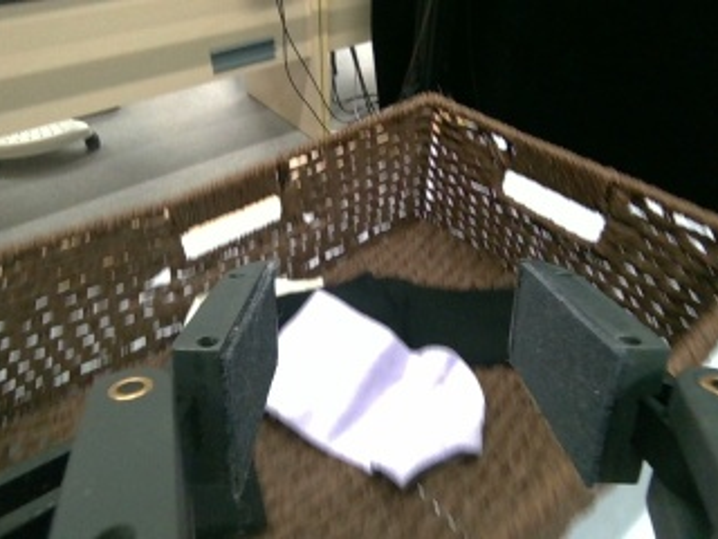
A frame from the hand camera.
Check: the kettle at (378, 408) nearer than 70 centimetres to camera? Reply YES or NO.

Not in frame

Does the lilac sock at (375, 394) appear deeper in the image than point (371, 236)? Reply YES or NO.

NO

